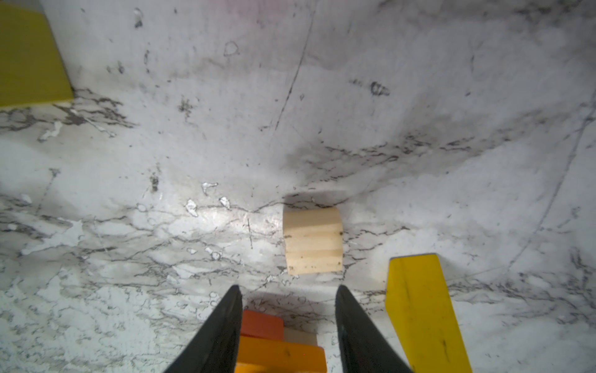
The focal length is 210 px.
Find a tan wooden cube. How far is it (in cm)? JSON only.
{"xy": [313, 228], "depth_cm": 10.2}
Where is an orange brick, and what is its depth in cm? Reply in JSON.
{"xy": [261, 325], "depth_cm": 13.8}
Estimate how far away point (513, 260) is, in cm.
12.9
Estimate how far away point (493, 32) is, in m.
0.083
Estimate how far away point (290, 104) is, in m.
0.093
